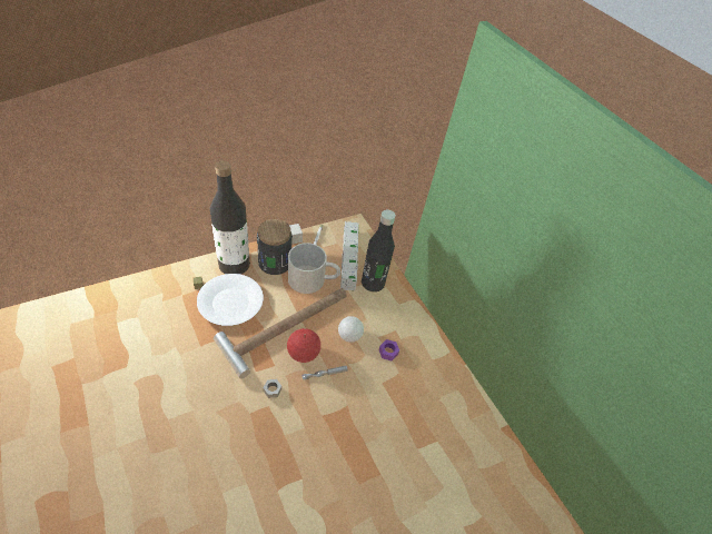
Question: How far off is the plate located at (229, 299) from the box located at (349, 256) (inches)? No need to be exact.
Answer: 12

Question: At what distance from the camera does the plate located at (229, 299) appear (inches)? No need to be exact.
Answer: 44

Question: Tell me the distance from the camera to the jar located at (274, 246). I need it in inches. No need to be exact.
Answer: 43

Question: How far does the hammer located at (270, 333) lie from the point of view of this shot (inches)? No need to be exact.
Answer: 41

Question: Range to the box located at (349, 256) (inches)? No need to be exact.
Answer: 47

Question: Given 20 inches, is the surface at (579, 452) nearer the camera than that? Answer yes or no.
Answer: no

